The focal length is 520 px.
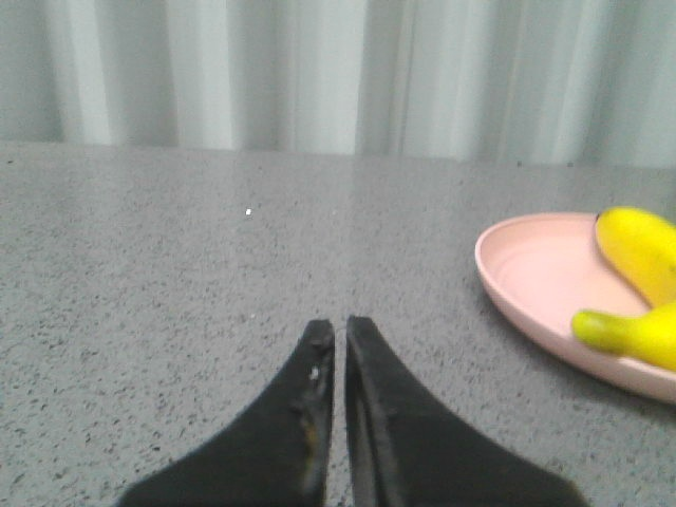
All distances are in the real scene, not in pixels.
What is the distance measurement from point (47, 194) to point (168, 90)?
0.229m

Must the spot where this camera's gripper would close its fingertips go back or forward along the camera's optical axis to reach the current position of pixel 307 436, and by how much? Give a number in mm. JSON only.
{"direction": "back", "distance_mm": 50}

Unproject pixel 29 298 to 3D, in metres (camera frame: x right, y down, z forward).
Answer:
(-0.177, 0.038, 0.301)

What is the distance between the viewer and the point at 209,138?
646mm

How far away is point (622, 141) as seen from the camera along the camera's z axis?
0.657 m

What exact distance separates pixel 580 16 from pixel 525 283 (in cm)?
41.6

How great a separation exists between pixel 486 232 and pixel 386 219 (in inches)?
4.57

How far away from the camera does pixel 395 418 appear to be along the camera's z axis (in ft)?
0.235

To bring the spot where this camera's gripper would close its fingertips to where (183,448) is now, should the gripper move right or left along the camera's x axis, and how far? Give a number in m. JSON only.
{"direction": "left", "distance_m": 0.060}

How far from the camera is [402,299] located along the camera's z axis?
0.322 metres

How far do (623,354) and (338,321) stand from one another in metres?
0.141

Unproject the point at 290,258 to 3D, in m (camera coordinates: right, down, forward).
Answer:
(-0.034, 0.018, 0.368)

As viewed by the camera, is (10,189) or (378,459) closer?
(378,459)

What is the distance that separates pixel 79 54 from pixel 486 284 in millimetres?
532

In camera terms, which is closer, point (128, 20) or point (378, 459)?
point (378, 459)

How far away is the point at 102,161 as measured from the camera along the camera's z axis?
1.856 ft

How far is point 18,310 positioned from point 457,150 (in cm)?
51.8

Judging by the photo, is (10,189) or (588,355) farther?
(10,189)

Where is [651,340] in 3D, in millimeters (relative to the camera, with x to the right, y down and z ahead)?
(132, 46, 223)

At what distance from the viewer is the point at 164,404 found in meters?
0.227

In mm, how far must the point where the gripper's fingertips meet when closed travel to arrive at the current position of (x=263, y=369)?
144

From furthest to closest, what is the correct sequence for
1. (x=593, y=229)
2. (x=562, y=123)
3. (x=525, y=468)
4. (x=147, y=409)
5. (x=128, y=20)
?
(x=562, y=123), (x=128, y=20), (x=593, y=229), (x=147, y=409), (x=525, y=468)

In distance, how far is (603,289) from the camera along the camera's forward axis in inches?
13.53

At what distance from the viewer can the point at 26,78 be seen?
0.613 m

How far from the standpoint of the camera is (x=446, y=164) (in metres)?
0.640

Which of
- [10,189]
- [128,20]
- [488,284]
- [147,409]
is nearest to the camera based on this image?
[147,409]

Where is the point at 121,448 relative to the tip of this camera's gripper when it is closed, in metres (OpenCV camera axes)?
(-0.083, 0.050, 0.087)
